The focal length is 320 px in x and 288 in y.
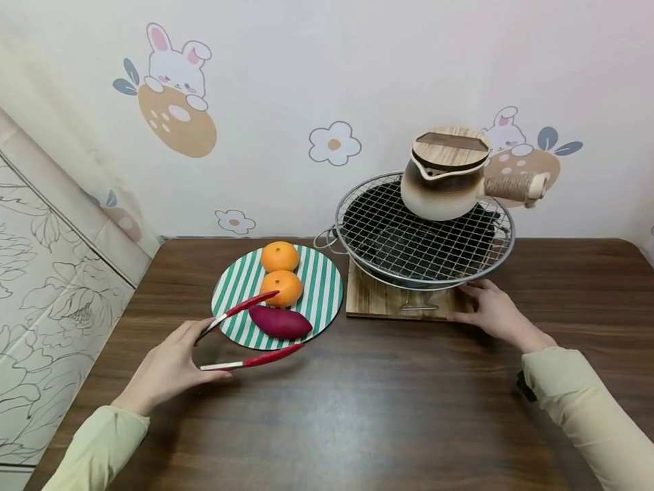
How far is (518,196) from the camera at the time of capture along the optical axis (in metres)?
0.410

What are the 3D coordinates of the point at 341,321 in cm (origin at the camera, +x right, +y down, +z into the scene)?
(2.6, 15.0, 56.3)

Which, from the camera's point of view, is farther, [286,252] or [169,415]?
[286,252]

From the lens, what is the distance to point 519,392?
463 mm

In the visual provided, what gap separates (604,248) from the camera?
62.2 centimetres

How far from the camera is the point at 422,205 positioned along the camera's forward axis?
45.2 centimetres

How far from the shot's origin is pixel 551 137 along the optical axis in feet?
1.584

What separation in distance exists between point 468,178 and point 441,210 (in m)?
0.059

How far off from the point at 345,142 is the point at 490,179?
0.232 metres

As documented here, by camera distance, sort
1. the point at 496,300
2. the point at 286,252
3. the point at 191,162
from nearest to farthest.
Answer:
the point at 496,300 < the point at 286,252 < the point at 191,162

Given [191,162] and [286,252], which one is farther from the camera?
[191,162]

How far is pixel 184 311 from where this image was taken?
1.978ft

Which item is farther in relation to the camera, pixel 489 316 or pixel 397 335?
pixel 397 335

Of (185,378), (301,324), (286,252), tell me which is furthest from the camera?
(286,252)

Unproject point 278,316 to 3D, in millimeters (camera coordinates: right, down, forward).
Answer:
(-81, 132, 530)

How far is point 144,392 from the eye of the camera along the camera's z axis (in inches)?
15.62

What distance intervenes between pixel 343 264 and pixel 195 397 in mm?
355

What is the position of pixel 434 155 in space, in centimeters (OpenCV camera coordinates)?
(13.8, -12.9, 41.2)

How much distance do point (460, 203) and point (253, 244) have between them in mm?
441

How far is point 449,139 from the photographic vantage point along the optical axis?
1.363 ft

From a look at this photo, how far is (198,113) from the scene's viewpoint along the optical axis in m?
0.473

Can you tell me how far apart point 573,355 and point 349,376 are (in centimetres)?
29.7

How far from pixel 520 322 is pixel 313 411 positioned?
1.074 feet
